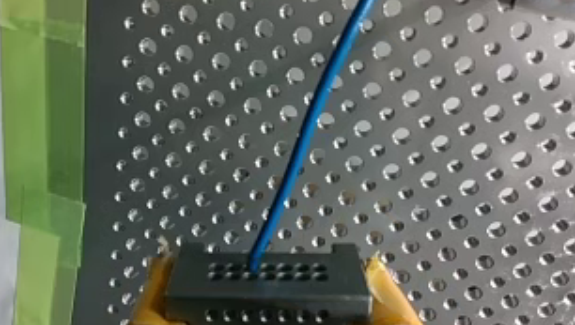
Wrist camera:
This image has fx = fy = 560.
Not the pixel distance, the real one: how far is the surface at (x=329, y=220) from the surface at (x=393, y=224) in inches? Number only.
1.4
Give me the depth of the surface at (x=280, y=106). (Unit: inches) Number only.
11.9
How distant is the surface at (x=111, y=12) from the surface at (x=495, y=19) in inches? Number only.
7.5
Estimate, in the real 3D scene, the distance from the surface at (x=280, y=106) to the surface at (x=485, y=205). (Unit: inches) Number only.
4.8
